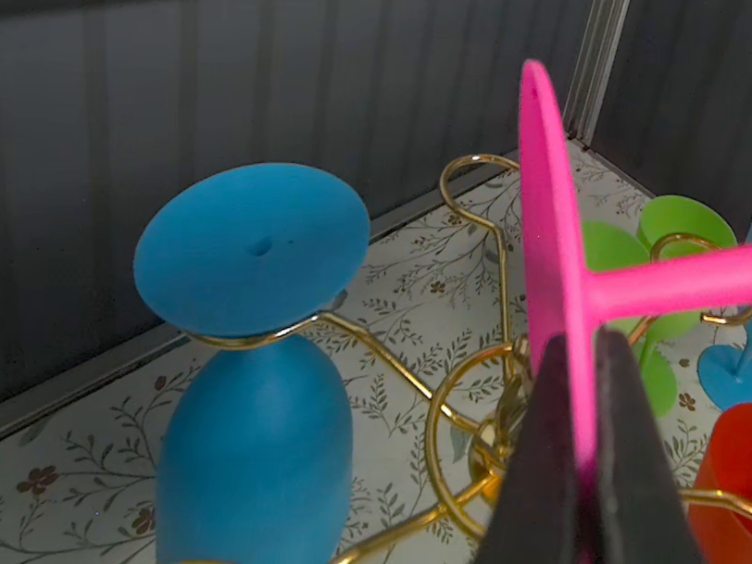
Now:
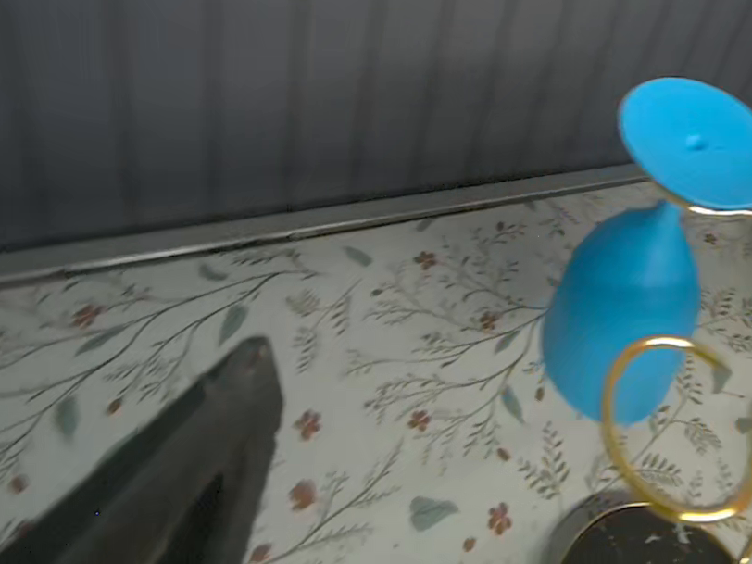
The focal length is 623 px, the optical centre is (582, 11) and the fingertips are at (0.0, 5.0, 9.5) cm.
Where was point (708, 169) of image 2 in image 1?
[269, 278]
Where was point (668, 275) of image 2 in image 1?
[298, 415]
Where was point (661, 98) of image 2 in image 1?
[204, 204]
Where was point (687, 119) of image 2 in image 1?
[243, 219]
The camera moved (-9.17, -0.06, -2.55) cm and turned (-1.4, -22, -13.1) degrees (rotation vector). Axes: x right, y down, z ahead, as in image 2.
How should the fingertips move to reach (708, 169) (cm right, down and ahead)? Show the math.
Match in image 1: (269, 278)
Lens distortion: small
With the camera's turn undone = (269, 278) rotated by (1.4, 22, 13.1) degrees = (488, 188)
Parallax in x = 488 − 708 = -220 px
Pixels from centre = 488 − 582 = -94 px
Depth = (focal length × move right − pixels from centre × move ahead) / parallax = (623 × (-9.17) − (-94) × (-2.55)) / (-220) = (-5712.91 − 239.7) / (-220) = -5952.61 / (-220) = 27.1 cm
Right of the camera ≈ 5.5 cm
Down from the camera ≈ 6.4 cm
From the fingertips = (right, down, depth) − fingertips = (5.5, 6.4, 27.1) − (0.0, 5.0, 9.5) = (5.5, 1.4, 17.6) cm
If I closed now, would that point be between the fingertips? no
